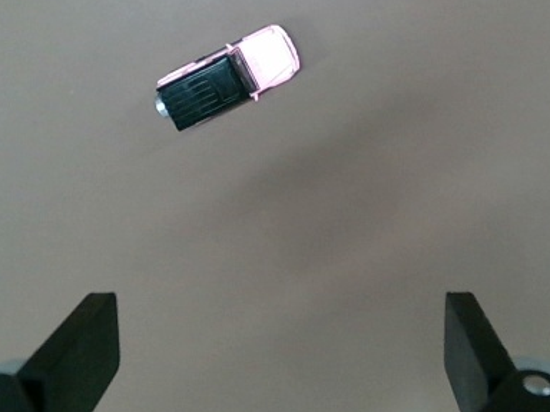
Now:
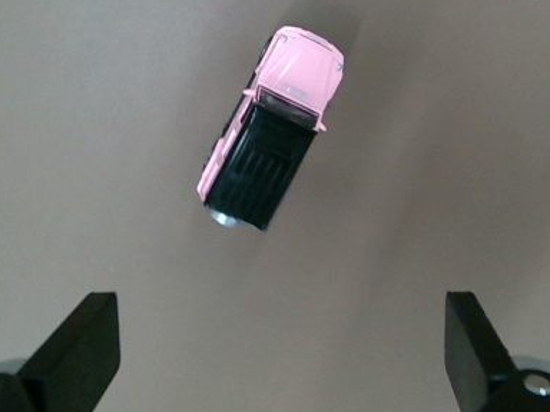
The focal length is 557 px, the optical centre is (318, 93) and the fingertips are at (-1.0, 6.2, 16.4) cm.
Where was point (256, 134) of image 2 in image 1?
[215, 72]
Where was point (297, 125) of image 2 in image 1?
[242, 85]
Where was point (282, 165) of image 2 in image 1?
[217, 101]
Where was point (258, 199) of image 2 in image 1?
[189, 110]
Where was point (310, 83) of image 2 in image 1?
[267, 68]
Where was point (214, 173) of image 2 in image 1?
[175, 77]
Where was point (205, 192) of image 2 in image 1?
[162, 84]
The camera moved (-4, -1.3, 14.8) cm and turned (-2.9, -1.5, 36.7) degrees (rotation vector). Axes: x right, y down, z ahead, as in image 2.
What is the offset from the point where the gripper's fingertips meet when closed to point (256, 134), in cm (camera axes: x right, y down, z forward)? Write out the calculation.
Same point in image 1: (215, 72)
Lens distortion: small
Without the rotation = (215, 72) rotated by (2.9, 1.5, -36.7) degrees = (228, 107)
Parallax in x = 228 - 256 = -28 px
Pixels from centre = 228 - 318 = -90 px
Depth = (focal length * move right - pixels from centre * move ahead) / parallax = (557 * (-4) - (-90) * 14.8) / (-28) = (-2228 - (-1332)) / (-28) = -896 / (-28) = 32.0 cm
Right of the camera = (x - centre x) * depth / focal length = (256 - 318) * 32.0 / 557 = -3.6 cm
Down from the camera = (y - centre y) * depth / focal length = (134 - 93) * 32.0 / 557 = 2.4 cm
From the fingertips = (right, down, depth) - fingertips = (-3.6, 2.4, 32.0) - (-1.0, 6.2, 16.4) = (-2.6, -3.8, 15.6) cm
Between the fingers? no
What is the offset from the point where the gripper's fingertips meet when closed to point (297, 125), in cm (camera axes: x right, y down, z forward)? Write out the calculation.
Same point in image 1: (242, 85)
Lens distortion: small
Without the rotation = (242, 85) rotated by (2.9, 1.5, -36.7) degrees = (257, 101)
Parallax in x = 257 - 297 = -40 px
Pixels from centre = 257 - 318 = -61 px
Depth = (focal length * move right - pixels from centre * move ahead) / parallax = (557 * (-4) - (-61) * 14.8) / (-40) = (-2228 - (-902.8)) / (-40) = -1325.2 / (-40) = 33.1 cm
Right of the camera = (x - centre x) * depth / focal length = (297 - 318) * 33.1 / 557 = -1.2 cm
Down from the camera = (y - centre y) * depth / focal length = (125 - 93) * 33.1 / 557 = 1.9 cm
From the fingertips = (right, down, depth) - fingertips = (-1.2, 1.9, 33.1) - (-1.0, 6.2, 16.4) = (-0.2, -4.3, 16.7) cm
Between the fingers? no
